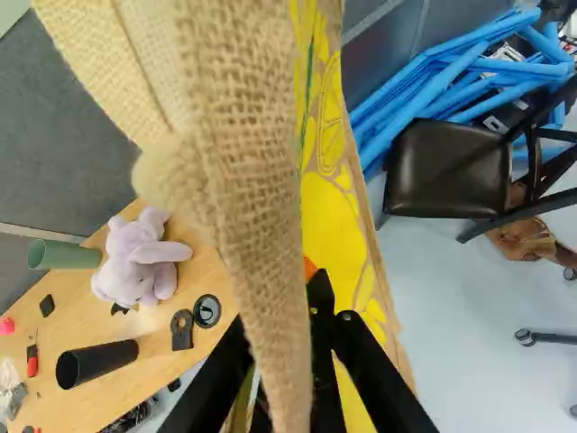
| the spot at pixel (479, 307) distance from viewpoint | 105.6 cm |
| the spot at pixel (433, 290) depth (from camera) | 111.9 cm |
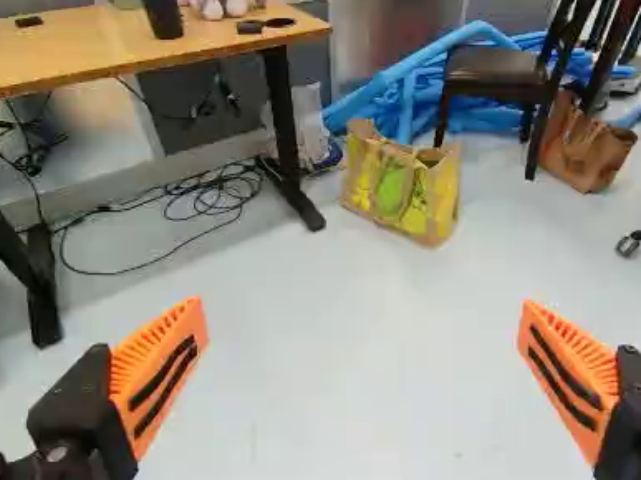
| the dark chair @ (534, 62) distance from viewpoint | 157.0 cm |
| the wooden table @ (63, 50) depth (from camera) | 95.8 cm |
